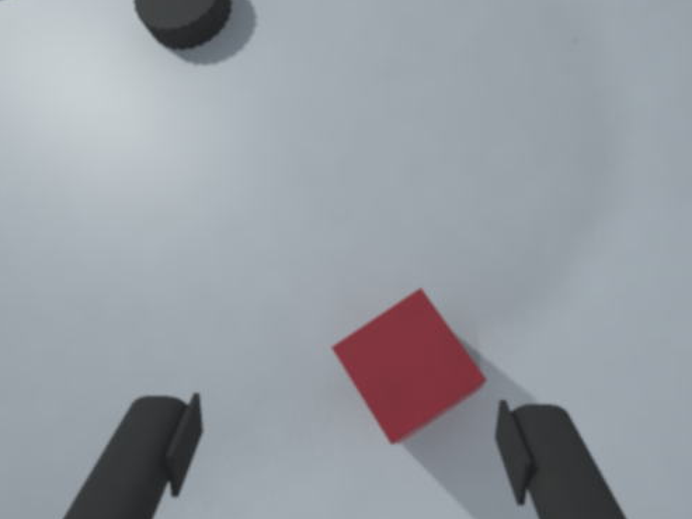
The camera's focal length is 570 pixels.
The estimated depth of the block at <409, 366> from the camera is 0.19m.
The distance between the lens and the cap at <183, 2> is 0.29m.
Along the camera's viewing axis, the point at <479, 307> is 0.23m out.
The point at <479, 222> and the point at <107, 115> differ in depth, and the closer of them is the point at <479, 222>.
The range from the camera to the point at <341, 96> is 0.27m.
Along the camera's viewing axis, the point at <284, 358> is 0.24m out.
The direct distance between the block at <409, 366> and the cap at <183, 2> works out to 0.22m.
